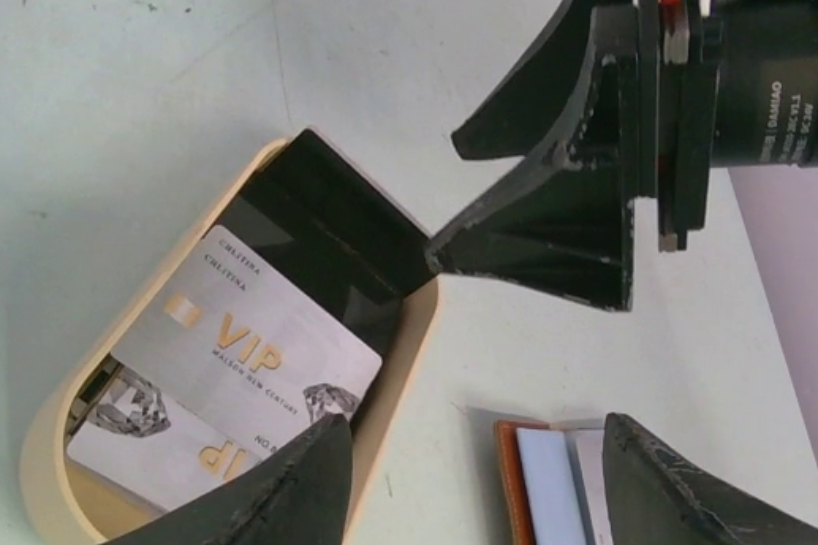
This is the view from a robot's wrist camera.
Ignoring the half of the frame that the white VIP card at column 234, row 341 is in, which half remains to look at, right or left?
right
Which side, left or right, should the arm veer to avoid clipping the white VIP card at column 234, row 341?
right
